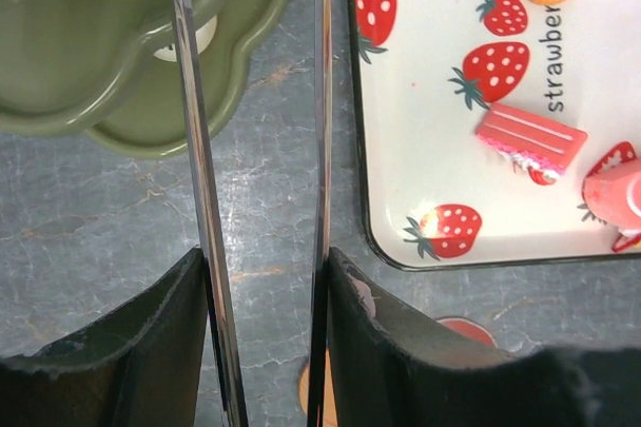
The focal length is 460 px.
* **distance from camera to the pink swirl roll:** 33.6 centimeters.
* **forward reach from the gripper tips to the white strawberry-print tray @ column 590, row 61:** 23.2 centimeters.
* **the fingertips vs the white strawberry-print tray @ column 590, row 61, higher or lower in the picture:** Lower.
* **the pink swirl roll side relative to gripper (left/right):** Right.
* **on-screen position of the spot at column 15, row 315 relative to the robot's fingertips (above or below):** Below.
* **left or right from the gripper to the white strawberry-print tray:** Right.
